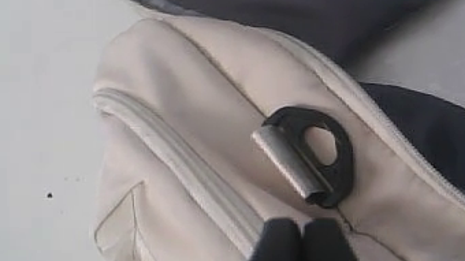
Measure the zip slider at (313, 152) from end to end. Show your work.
Actual span ≈ 4.5 cm
Endpoints: (279, 111), (348, 193)
Apparent span = √((348 − 279)² + (193 − 111)²) = 107 px
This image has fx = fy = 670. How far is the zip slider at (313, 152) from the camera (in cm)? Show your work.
Distance = focal length × actual span ÷ apparent span = 670 × 4.5 ÷ 107 = 28.2 cm
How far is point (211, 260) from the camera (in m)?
0.26
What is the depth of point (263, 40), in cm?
30.0
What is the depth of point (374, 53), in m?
0.42
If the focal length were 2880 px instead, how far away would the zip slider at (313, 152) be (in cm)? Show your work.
Distance = focal length × actual span ÷ apparent span = 2880 × 4.5 ÷ 107 = 121.1 cm
